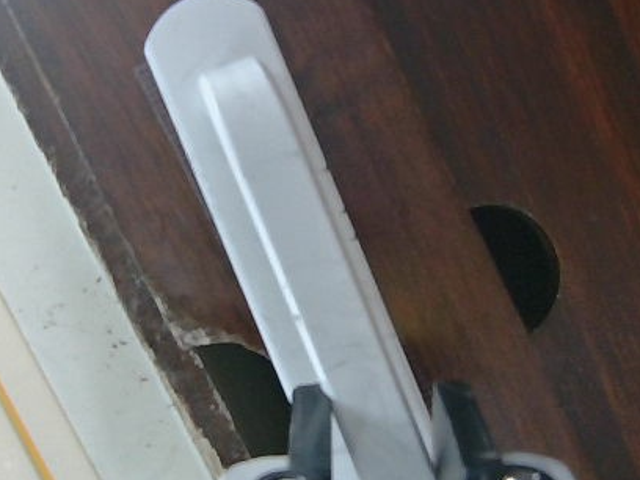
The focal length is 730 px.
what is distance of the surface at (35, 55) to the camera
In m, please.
0.183 m
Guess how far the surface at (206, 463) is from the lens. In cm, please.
19.5 cm
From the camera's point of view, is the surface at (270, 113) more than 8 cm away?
Yes
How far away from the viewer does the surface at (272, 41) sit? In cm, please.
16.3 cm
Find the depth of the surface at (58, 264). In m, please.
0.193 m
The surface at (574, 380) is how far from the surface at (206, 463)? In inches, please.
4.0 in
